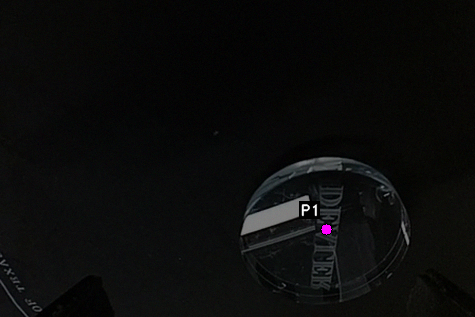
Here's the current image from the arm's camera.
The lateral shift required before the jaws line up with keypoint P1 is 2.4 cm right.
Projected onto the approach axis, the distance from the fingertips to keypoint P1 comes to 3.1 cm.
